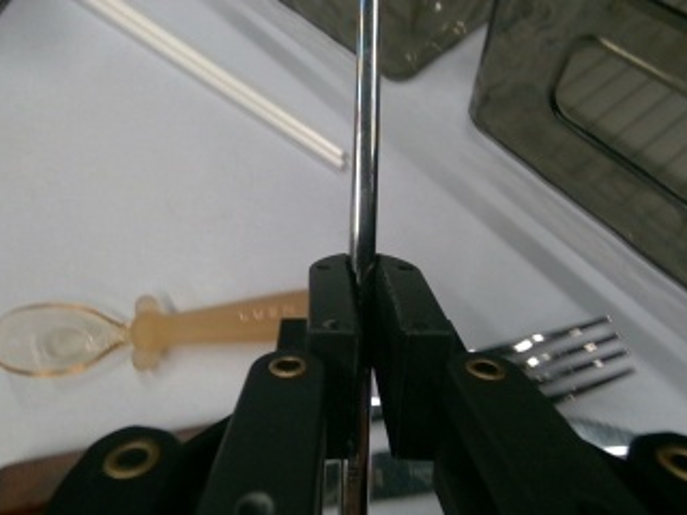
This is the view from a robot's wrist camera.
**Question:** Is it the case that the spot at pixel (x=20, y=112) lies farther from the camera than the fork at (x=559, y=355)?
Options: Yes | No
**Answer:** Yes

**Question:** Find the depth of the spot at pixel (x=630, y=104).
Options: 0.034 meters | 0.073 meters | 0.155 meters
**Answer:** 0.155 meters

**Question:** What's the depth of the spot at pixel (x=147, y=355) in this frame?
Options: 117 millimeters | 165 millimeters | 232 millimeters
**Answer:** 165 millimeters

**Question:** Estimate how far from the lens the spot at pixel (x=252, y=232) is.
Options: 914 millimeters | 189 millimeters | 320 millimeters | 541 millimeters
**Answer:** 189 millimeters

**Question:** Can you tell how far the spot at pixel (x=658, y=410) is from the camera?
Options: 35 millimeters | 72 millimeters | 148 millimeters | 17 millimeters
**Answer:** 148 millimeters

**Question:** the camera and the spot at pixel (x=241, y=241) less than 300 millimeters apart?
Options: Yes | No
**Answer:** Yes

